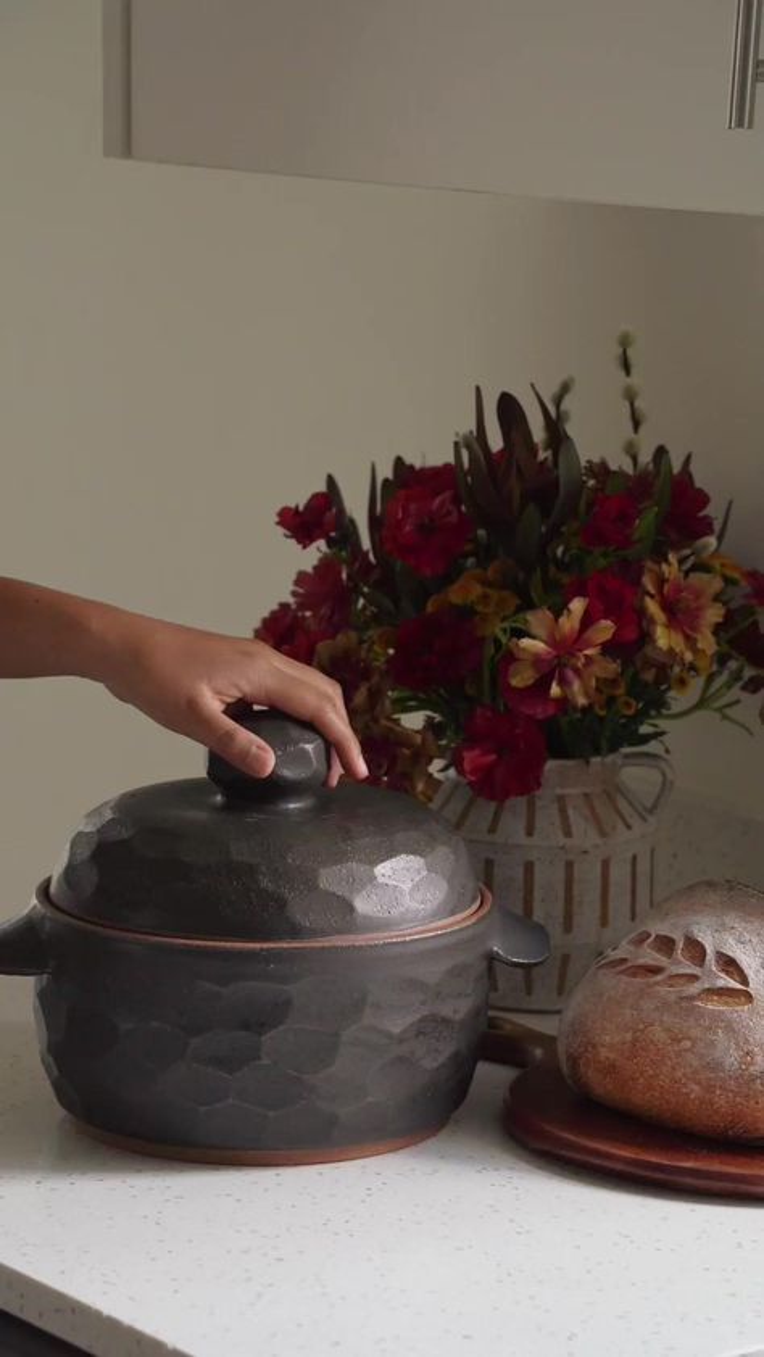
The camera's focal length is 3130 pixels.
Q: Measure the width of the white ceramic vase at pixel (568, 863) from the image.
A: 0.5 feet
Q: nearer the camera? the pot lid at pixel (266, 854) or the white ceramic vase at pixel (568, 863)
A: the pot lid
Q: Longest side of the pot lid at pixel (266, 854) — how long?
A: 0.8 feet
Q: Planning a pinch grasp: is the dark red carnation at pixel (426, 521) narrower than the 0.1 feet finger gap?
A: no
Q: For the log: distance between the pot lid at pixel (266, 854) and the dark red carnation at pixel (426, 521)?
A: 1.2 feet
